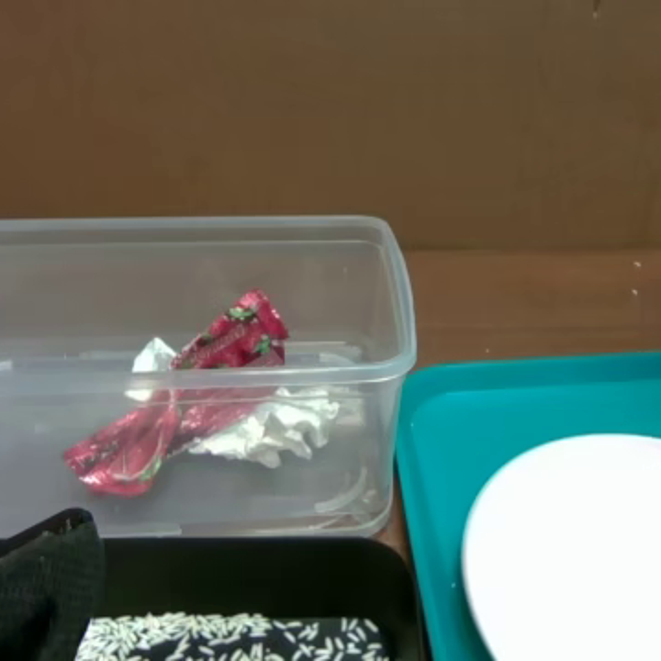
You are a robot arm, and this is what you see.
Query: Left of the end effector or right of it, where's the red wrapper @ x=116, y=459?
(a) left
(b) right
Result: (a)
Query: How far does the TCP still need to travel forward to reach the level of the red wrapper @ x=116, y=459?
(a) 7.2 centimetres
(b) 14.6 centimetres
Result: (b)
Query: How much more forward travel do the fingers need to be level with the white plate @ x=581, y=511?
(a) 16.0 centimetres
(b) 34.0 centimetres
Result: (a)
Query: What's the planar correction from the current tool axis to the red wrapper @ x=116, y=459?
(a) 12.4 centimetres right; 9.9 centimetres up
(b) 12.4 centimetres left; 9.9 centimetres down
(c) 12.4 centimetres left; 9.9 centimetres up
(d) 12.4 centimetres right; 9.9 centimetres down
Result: (b)
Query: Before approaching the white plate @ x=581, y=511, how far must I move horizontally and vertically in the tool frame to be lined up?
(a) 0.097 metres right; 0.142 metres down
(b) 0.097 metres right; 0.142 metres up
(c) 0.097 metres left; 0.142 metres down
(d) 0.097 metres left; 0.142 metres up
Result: (a)
